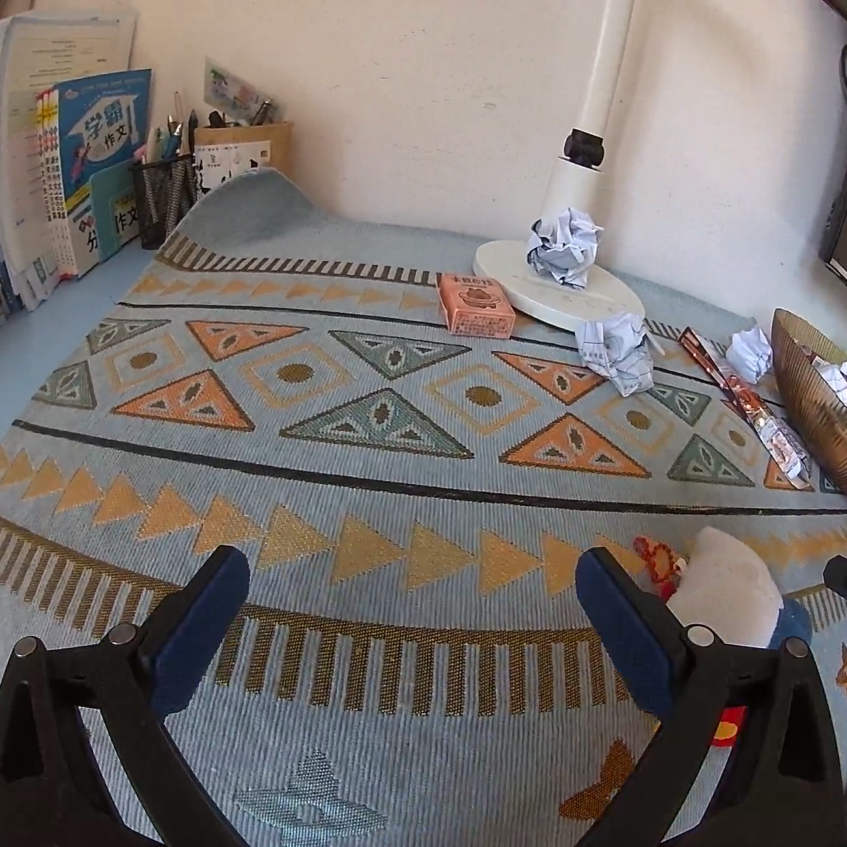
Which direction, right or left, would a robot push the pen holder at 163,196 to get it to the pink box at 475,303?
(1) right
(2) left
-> (1)
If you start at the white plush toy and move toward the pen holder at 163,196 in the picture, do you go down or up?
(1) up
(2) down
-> (1)
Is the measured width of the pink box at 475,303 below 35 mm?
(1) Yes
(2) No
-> (2)
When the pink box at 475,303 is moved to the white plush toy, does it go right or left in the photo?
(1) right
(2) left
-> (1)
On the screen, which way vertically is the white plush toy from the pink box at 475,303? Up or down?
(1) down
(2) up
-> (1)
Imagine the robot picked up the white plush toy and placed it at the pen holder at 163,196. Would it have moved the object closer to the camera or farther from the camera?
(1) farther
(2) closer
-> (1)
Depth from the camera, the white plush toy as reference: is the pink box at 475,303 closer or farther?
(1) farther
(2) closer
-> (1)
